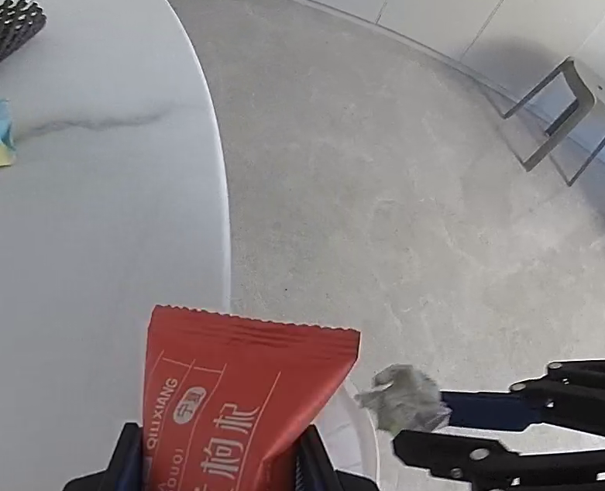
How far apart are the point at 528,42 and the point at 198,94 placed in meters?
1.937

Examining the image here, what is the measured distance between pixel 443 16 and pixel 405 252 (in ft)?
3.636

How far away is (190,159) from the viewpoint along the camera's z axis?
0.278 m

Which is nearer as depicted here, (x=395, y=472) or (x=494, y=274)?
(x=395, y=472)

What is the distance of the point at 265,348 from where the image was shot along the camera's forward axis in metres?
0.115

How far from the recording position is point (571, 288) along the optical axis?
1.537 metres

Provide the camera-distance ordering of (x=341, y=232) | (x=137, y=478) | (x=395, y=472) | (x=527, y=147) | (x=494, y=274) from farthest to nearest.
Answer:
(x=527, y=147) > (x=494, y=274) > (x=341, y=232) > (x=395, y=472) > (x=137, y=478)

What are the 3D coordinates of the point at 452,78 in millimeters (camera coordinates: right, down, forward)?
(656, -729, 1905)

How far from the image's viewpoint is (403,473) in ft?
3.265

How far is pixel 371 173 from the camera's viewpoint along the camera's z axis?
4.657ft

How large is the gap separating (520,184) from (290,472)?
1837mm

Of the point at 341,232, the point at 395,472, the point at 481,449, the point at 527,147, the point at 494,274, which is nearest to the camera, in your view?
the point at 481,449

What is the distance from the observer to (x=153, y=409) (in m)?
0.107

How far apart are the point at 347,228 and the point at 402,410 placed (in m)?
1.073

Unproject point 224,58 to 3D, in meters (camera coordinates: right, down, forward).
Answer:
(-0.234, -0.628, 1.489)

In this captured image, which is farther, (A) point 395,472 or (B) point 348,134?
(B) point 348,134

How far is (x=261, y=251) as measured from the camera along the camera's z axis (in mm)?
1151

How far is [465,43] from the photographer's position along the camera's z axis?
1828mm

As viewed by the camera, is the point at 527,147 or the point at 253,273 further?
the point at 527,147

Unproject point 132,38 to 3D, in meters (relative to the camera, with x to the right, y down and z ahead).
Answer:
(-0.120, -0.162, 0.322)

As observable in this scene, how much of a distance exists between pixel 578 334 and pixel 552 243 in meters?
0.348

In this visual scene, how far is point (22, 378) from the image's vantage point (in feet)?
0.609

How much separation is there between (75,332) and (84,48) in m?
0.220
